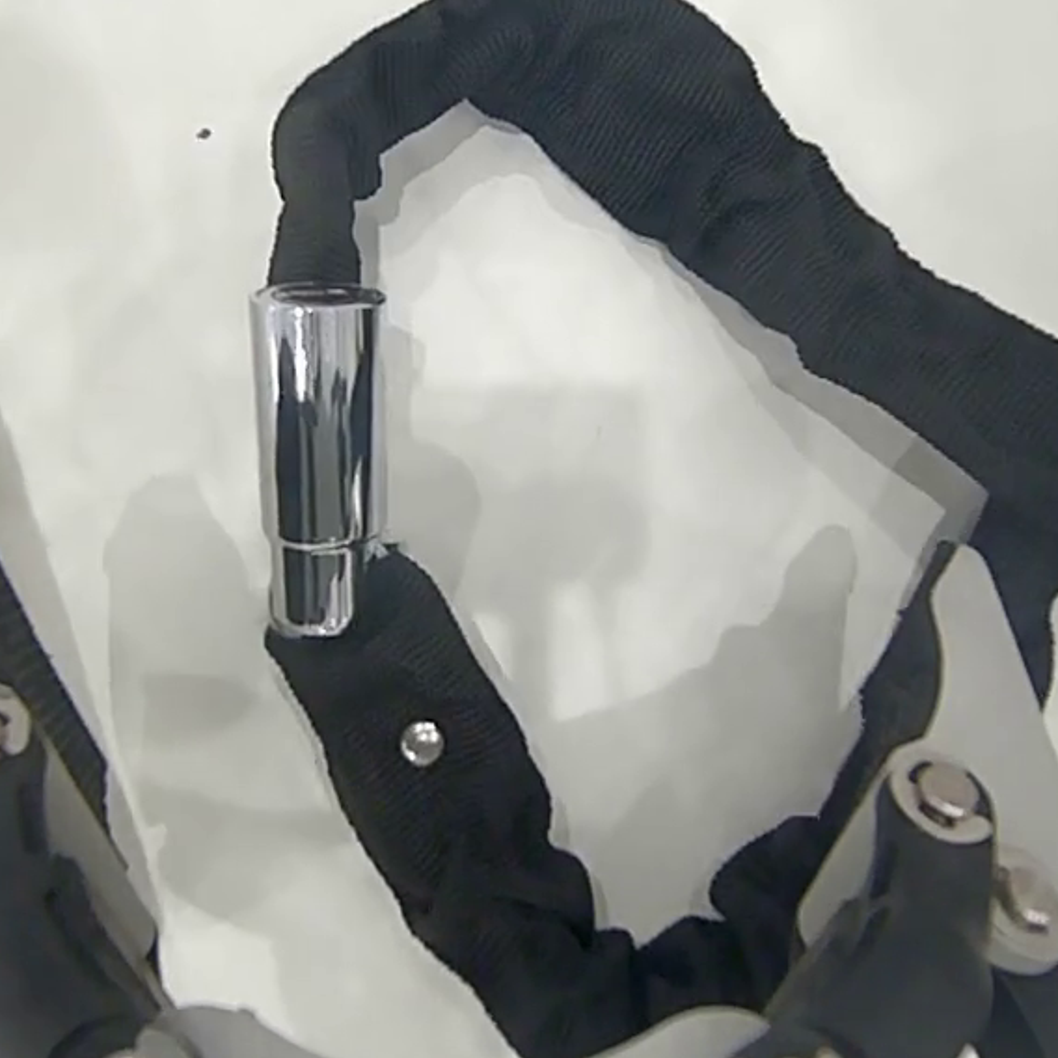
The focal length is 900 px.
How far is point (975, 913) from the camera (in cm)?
7.3
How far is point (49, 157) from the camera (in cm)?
16.9
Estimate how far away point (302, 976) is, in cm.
15.1
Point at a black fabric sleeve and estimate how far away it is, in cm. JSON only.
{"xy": [822, 284], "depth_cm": 14.0}
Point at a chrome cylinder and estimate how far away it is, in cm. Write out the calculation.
Location: (319, 470)
Endpoints: (316, 285), (320, 637)
Size in pixels = √((320 - 316)² + (637 - 285)²) = 352 px
True size ≈ 5.0 cm
Distance from the camera = focal length · true size / size in pixels = 900 · 5.0 / 352 = 12.8 cm
